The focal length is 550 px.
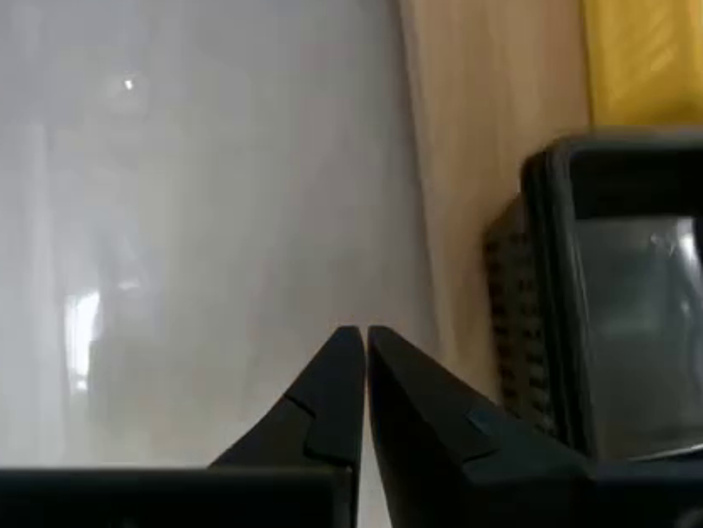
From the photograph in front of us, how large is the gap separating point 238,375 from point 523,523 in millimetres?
187

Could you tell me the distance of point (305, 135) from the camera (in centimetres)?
23.9

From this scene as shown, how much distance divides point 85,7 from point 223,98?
6.7cm

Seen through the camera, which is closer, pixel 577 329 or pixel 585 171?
pixel 577 329

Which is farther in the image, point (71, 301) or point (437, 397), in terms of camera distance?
point (71, 301)

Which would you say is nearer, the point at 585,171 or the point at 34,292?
the point at 585,171

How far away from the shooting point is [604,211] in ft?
0.71

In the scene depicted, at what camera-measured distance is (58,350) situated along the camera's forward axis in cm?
20.5

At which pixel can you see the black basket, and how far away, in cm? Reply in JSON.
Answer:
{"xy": [665, 301], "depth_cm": 23.4}

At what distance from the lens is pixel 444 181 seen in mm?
207

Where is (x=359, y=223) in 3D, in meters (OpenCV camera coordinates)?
(0.003, -0.018, 0.241)

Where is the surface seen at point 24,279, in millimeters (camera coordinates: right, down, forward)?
(-126, 6, 204)

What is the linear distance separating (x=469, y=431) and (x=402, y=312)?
0.582ft

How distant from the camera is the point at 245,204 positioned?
22.9 cm

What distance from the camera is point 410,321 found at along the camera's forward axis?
0.24 m

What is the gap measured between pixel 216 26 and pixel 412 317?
0.500ft

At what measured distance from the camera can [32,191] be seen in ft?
0.68

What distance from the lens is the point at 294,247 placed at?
0.764 feet
